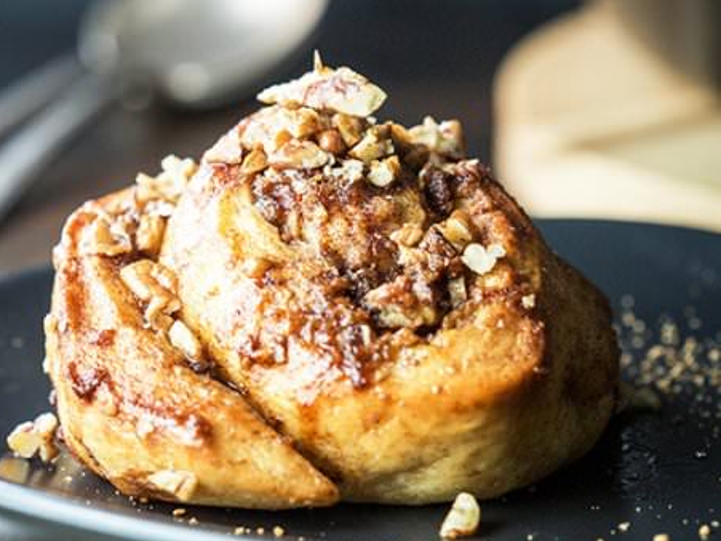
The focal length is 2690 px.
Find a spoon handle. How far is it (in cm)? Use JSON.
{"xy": [3, 172], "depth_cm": 65.9}
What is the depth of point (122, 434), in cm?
42.4
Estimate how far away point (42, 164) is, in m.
0.667
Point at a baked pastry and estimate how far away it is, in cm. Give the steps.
Position in the image: (325, 320)
Opposite edges: (51, 306), (613, 335)
Size in the image = √((613 - 51)² + (335 - 306)²) = 563 px
Actual size ≈ 9.0 cm
Distance from the camera = focal length × actual size / size in the image = 2690 × 9.0 / 563 = 43.0 cm
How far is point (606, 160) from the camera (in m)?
0.595
